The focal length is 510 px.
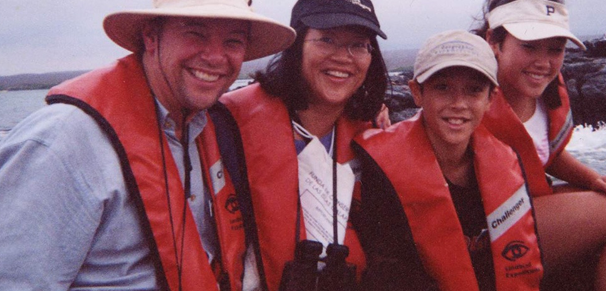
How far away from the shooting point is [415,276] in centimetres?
235

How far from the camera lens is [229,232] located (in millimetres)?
2237

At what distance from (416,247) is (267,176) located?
0.79 meters

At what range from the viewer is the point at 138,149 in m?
1.87

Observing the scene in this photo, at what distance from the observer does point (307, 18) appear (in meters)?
2.43

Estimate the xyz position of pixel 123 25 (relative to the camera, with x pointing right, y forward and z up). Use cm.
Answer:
(-69, 203, 47)

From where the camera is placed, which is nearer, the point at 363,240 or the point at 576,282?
the point at 363,240

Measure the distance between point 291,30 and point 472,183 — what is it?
4.05 ft

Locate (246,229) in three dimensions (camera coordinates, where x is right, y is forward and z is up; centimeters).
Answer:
(-26, 237, -39)

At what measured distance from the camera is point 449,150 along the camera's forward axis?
2.58m

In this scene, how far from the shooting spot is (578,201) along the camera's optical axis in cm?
265

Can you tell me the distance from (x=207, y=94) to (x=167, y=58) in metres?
0.20

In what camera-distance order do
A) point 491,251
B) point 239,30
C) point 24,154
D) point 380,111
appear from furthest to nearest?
point 380,111 > point 491,251 > point 239,30 > point 24,154

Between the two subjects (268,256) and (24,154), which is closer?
(24,154)

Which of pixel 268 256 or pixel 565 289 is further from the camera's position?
pixel 565 289

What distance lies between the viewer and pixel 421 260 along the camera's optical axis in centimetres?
242

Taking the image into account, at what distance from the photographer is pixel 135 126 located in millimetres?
1896

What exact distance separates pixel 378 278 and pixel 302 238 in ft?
1.32

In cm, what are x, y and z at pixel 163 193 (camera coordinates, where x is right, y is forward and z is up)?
(-51, 191, -18)

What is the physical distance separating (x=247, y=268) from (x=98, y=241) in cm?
78

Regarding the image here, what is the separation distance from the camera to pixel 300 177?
8.23ft

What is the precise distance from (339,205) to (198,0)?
1.14m

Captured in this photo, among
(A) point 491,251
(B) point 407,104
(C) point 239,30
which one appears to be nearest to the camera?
(C) point 239,30
